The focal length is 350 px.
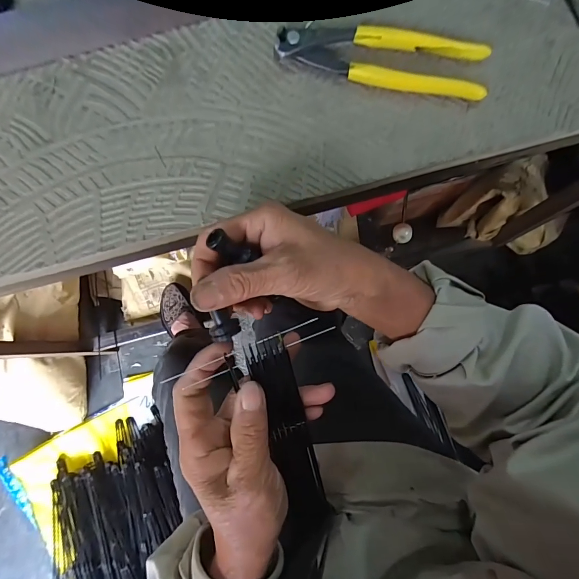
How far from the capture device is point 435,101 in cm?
27.7

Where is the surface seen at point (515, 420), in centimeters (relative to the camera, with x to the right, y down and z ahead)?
(16.0, 9.3, 24.9)

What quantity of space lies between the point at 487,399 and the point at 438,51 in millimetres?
267

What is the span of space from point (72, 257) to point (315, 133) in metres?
0.20

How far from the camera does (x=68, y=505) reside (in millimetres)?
955

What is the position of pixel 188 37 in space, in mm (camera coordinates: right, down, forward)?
(-83, -209, 292)

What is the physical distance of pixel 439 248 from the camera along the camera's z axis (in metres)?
1.04

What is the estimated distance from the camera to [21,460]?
955 millimetres

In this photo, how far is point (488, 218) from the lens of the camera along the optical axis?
878mm

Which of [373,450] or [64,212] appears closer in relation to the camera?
[64,212]

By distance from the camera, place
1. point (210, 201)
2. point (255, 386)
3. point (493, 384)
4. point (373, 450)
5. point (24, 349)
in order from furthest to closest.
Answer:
point (24, 349) > point (373, 450) > point (210, 201) > point (493, 384) > point (255, 386)

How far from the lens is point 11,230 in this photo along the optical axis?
0.26 meters

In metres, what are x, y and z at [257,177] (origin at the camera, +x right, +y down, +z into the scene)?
(-0.024, -0.085, 0.267)

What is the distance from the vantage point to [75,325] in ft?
2.92

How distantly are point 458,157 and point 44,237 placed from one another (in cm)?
31.7

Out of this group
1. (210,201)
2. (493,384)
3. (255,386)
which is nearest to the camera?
(255,386)

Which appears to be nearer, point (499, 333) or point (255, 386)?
point (255, 386)

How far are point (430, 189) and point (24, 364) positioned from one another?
101.1 cm

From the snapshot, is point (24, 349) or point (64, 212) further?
point (24, 349)

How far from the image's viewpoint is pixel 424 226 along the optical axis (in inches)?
42.11

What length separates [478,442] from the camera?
0.28 m

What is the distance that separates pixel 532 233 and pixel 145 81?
94.9 centimetres
